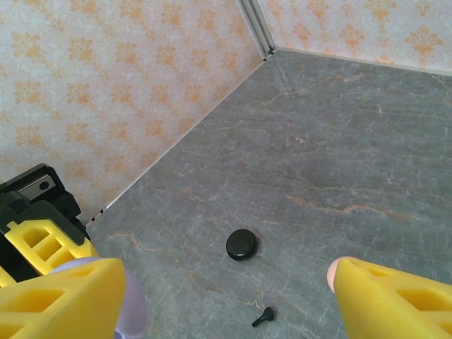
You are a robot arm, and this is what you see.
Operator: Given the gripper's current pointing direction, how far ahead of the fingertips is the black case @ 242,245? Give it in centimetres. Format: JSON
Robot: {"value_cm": 25.0}
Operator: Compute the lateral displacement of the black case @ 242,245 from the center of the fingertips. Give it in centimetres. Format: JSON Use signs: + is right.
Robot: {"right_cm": 2.0}
